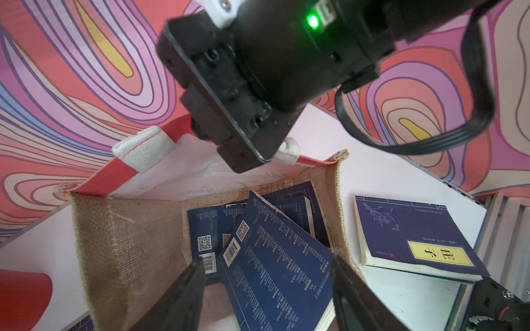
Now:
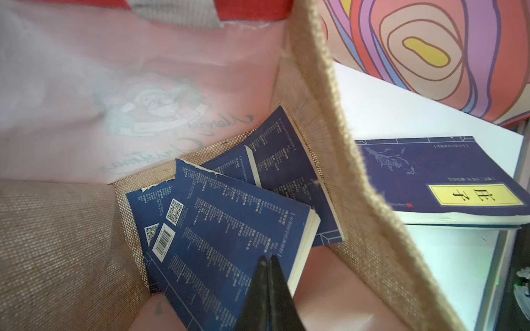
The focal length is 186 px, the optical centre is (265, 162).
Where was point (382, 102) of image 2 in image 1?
[379, 165]
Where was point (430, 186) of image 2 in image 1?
[408, 242]
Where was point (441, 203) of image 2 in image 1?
[415, 257]
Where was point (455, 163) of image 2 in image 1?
[429, 226]
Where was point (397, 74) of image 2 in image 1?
[394, 141]
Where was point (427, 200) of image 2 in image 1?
[405, 252]
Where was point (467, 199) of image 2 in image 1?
[434, 255]
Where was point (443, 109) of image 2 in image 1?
[427, 178]
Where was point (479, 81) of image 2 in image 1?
[455, 160]
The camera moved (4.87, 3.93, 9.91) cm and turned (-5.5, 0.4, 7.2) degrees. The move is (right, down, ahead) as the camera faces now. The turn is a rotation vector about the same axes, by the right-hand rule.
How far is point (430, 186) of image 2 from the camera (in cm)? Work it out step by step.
Same point in image 1: (408, 242)
Lens distortion: small
With the camera's turn undone = (408, 242) rotated by (5.5, -0.4, -7.2) degrees = (409, 204)
Shift in x = 409 - 430 = -21 px
Pixels from centre = 409 - 265 = 144 px
Depth = (focal length * move right - pixels from centre * move ahead) / shift = (186 * 4.87 - 144 * 9.91) / (-21) = (905.82 - 1427.04) / (-21) = -521.22 / (-21) = 24.8 cm
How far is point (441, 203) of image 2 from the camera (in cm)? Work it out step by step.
Same point in image 1: (415, 257)
Lens distortion: small, but non-square pixels can throw off triangulation
Depth ~ 23.6 cm
